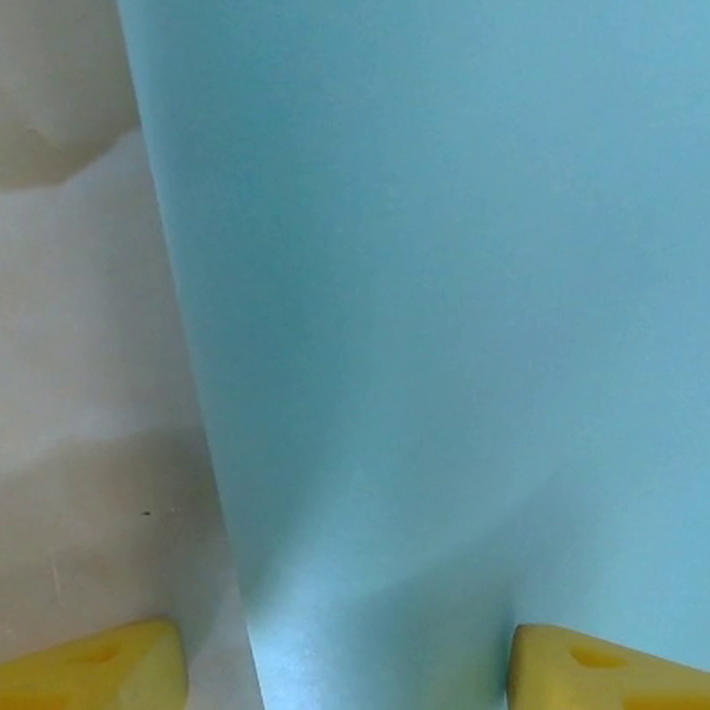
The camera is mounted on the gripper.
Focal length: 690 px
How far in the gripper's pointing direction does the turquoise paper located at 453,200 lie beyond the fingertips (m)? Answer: Approx. 0.016 metres
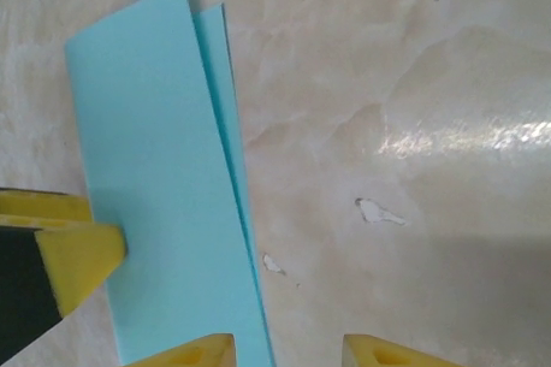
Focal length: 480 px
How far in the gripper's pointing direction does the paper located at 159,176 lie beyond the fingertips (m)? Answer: Approx. 0.112 metres
